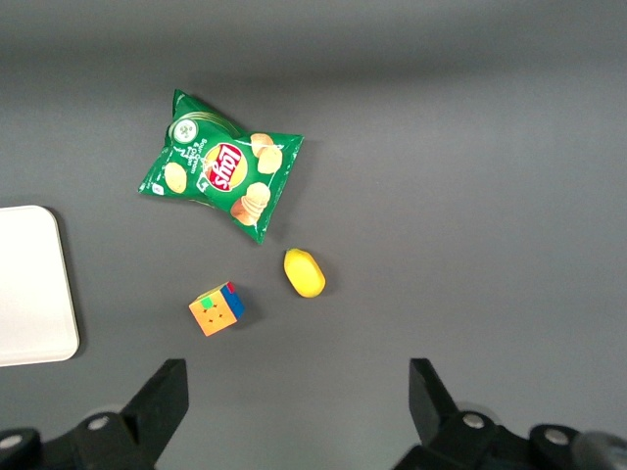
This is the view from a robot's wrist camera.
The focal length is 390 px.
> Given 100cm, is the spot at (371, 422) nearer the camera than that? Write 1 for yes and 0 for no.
1
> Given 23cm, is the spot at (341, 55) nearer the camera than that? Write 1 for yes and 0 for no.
0
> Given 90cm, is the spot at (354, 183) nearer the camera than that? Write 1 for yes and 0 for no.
1
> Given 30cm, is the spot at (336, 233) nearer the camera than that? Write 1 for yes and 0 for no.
0
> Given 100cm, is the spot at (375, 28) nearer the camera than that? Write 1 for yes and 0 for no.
1
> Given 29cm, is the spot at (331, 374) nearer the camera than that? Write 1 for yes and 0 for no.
0
